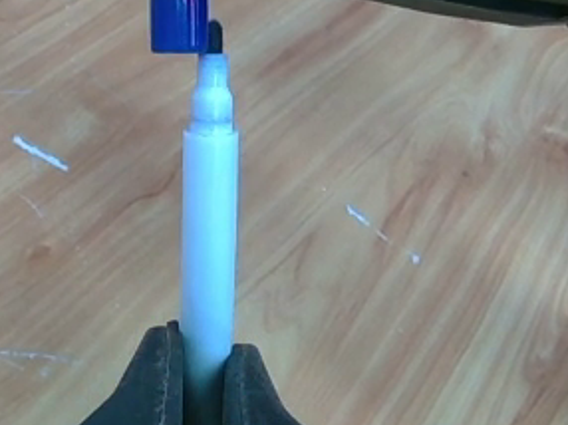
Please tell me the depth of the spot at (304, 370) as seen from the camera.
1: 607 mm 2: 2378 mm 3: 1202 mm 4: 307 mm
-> 4
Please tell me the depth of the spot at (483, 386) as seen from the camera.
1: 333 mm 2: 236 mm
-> 1
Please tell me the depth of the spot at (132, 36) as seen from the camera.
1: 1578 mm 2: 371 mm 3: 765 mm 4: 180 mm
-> 2
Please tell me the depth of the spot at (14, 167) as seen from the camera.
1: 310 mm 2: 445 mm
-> 1
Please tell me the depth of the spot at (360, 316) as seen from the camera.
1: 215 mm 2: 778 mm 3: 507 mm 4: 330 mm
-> 4
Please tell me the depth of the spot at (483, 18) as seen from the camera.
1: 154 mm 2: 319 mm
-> 1
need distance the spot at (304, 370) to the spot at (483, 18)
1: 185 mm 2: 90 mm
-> 1
